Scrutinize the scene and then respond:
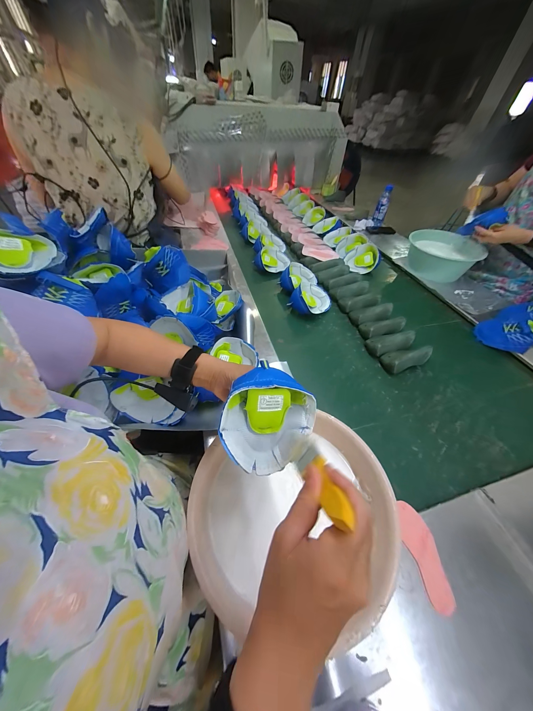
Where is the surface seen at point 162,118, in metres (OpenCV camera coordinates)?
(-0.680, -1.555, 1.508)

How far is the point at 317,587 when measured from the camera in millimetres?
150

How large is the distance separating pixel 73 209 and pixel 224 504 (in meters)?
1.098

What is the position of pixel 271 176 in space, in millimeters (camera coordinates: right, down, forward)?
(40, -1429, 1834)

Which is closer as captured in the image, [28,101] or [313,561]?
[313,561]

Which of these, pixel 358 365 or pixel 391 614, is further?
pixel 358 365

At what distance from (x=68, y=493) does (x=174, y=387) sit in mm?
213

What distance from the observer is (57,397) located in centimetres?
22.5

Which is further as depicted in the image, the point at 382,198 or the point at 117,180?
the point at 382,198

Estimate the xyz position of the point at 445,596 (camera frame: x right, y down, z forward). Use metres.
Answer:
(0.285, 0.384, 0.365)

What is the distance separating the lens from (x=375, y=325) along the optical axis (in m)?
0.802

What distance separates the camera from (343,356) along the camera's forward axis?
748 mm

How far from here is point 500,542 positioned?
42.5 centimetres

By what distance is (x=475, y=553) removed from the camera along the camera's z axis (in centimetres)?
41.8

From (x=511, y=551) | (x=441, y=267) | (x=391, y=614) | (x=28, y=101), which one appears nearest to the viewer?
(x=391, y=614)

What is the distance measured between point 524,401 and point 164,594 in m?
0.981

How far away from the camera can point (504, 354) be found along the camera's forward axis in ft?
2.616

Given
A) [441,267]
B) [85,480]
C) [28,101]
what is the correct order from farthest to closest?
[441,267] → [28,101] → [85,480]

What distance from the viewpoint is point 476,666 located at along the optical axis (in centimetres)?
33.0

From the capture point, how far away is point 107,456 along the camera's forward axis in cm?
22.6

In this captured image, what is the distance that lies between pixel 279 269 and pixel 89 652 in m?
1.106

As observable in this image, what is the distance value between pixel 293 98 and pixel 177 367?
2.663 meters

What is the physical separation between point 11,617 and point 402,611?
0.503 m
